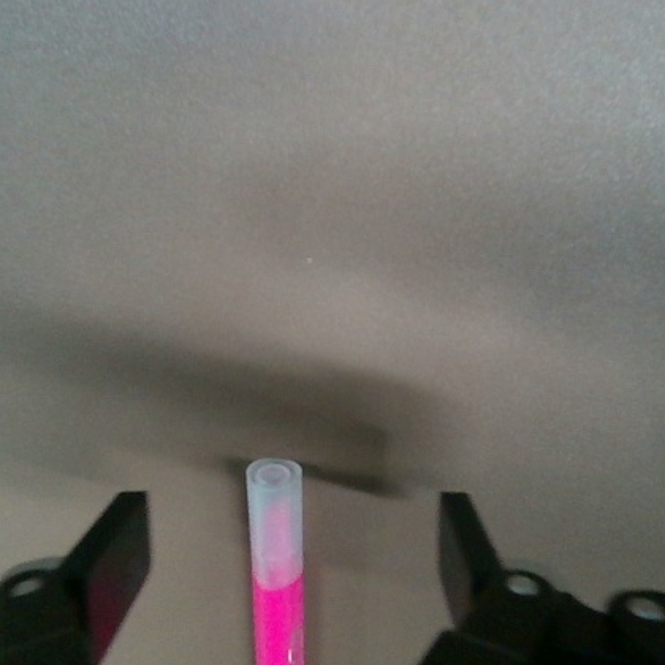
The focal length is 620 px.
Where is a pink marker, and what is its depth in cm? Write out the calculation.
Pixel: (276, 580)
Opposite edges: (253, 571), (303, 570)
Span in the image = √((303 − 253)² + (571 − 570)²) = 50 px
Real span ≈ 1.5 cm
Distance = focal length × real span / span in the image = 620 × 1.5 / 50 = 18.6 cm
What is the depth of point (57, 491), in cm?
18.5
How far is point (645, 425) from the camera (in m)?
0.163
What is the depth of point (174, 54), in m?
0.139
